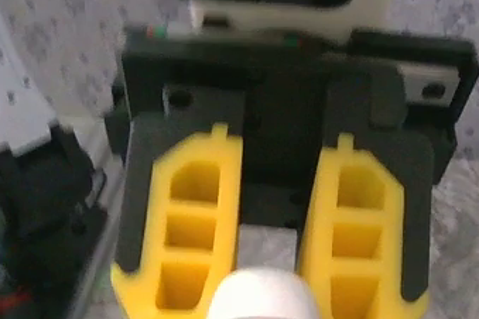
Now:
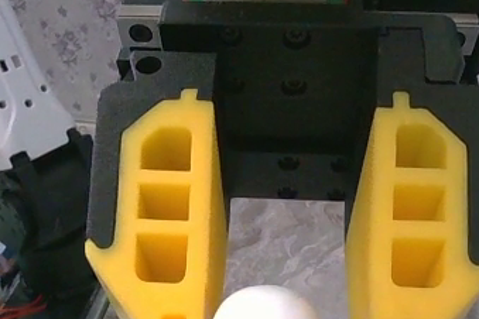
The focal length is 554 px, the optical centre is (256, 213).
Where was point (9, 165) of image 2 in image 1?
out of view
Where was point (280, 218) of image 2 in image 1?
hidden
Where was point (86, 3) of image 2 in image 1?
out of view
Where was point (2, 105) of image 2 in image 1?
out of view
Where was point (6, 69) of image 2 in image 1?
out of view
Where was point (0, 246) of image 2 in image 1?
out of view
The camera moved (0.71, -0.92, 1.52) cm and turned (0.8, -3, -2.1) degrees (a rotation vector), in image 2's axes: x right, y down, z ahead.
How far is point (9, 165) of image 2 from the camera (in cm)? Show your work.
Same point in image 1: out of view, so can't triangulate
Depth by eye ≈ 39.2 cm
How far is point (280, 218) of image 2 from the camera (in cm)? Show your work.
Same point in image 1: hidden, so can't triangulate
Depth by eye ≈ 60.6 cm
